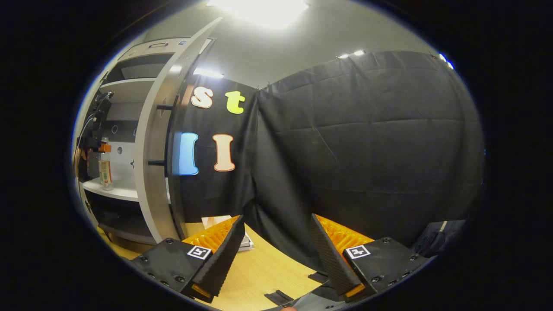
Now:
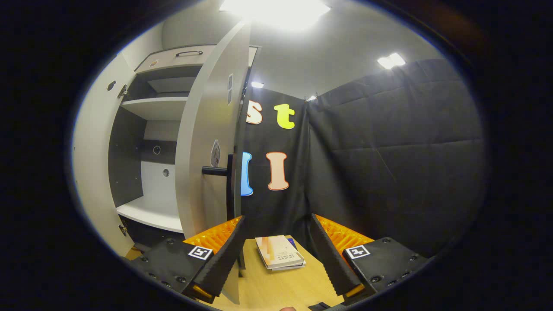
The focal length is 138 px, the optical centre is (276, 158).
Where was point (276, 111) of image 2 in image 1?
[227, 97]
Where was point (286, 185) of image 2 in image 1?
[232, 166]
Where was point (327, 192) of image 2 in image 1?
[271, 173]
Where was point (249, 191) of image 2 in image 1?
[195, 171]
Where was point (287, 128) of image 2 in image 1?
[236, 113]
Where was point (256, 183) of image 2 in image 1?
[202, 163]
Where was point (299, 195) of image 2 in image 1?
[247, 178]
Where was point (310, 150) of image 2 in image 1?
[256, 134]
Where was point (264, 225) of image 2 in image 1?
[211, 205]
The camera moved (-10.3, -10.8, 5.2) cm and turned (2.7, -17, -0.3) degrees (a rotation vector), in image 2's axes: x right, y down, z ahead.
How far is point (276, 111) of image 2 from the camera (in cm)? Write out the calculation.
Same point in image 1: (227, 97)
Lens distortion: too large to triangulate
Depth: about 115.3 cm
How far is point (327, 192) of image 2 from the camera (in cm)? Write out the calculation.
Same point in image 1: (271, 173)
Lens distortion: too large to triangulate
Depth: about 91.9 cm
